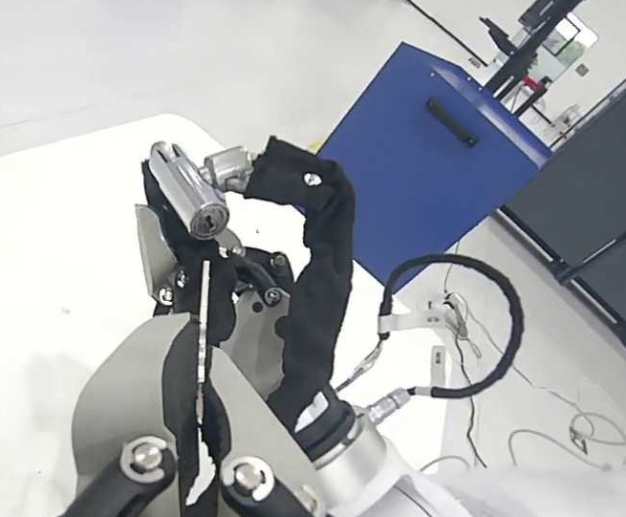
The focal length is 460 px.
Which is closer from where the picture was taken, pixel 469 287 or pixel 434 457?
pixel 434 457

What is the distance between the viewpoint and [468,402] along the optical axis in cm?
207.7

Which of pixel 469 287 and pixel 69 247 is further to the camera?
pixel 469 287

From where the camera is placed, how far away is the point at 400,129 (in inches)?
46.66

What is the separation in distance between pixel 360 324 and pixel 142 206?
48.2 centimetres

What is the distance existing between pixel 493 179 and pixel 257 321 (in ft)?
3.358

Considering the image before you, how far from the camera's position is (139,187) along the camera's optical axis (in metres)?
0.558

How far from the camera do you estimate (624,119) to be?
3774 millimetres

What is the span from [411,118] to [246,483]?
1.167 meters

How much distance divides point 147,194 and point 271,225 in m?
0.484

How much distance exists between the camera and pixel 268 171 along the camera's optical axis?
0.207 metres

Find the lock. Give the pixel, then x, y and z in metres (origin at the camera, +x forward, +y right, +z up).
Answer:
(187, 190), at (0.187, -0.050, 0.028)

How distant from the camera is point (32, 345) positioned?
317 millimetres

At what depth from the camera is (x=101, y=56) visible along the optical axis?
2.134m

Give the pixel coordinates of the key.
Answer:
(205, 294)

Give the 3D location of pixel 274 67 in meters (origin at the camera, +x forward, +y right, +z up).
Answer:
(3.511, -0.282, 1.322)

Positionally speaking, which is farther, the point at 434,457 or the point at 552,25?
the point at 552,25

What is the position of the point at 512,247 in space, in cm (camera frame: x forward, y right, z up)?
(417.4, 156.7, 6.5)

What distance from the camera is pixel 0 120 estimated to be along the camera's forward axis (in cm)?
141.5
